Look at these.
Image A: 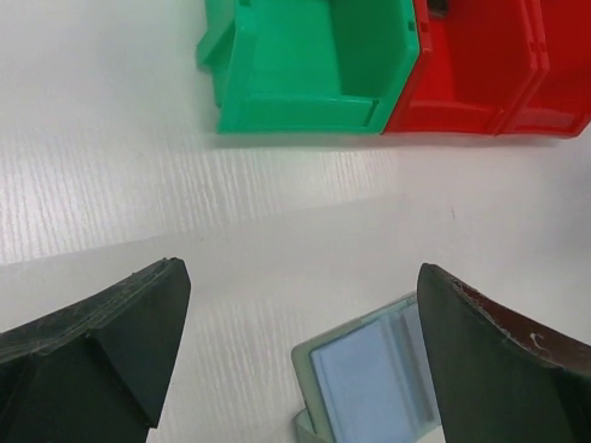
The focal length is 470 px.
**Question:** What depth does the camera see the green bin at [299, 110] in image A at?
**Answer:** Approximately 11.7 in.

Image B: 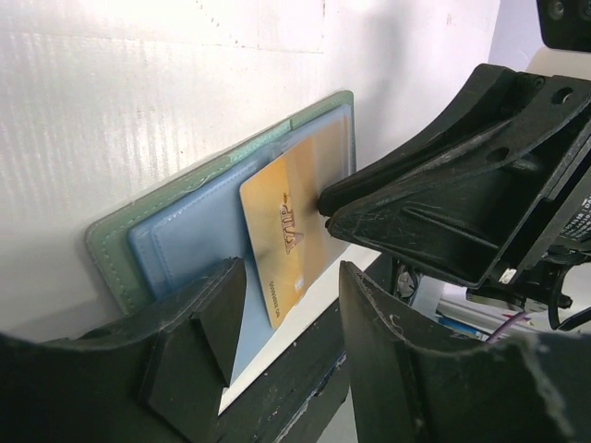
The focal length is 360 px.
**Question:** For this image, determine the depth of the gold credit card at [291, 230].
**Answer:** Approximately 7.2 in.

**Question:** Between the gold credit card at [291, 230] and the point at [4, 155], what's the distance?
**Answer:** Approximately 4.8 in.

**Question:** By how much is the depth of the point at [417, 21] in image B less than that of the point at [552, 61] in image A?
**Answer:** 6.9 in.

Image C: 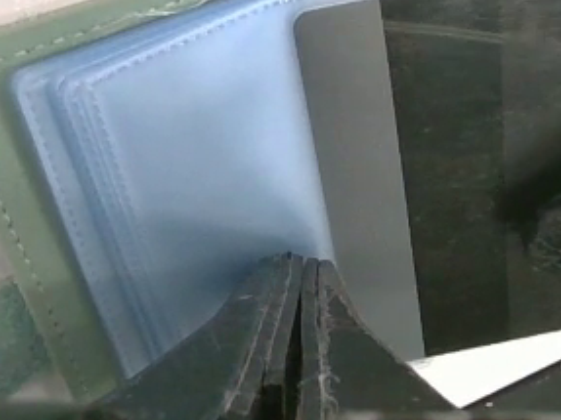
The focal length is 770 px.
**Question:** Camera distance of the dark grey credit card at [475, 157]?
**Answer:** Approximately 5.7 in.

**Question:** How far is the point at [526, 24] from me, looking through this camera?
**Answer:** Approximately 5.3 in.

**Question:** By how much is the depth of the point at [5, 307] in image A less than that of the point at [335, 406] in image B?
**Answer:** 3.3 in.

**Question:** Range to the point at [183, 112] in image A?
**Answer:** Approximately 11.8 in.

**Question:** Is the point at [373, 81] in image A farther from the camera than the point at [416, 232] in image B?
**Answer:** Yes.

